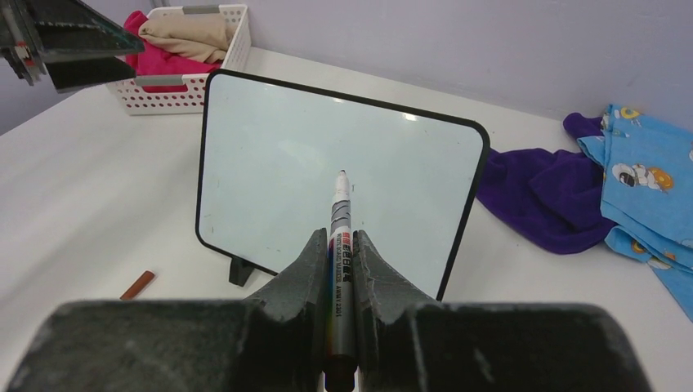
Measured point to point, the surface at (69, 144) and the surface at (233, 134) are 40.8 cm apart.
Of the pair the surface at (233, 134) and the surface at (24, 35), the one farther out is the surface at (233, 134).
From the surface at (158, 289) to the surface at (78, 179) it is 26.4 cm.
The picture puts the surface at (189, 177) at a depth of 53.5 cm.
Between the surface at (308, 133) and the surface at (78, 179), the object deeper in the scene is the surface at (78, 179).
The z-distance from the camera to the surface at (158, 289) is 41.6 cm.
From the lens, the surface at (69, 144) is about 59.4 cm away.
